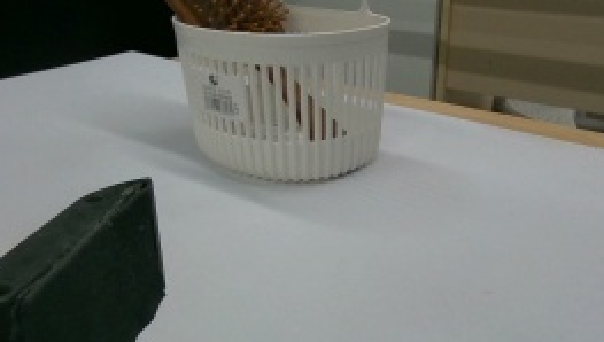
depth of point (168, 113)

The camera is separated from point (168, 113) by 48.7 cm.

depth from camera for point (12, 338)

From the viewpoint of this photo, point (12, 338) is 6.0 cm away.

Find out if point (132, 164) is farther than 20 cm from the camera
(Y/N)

Y

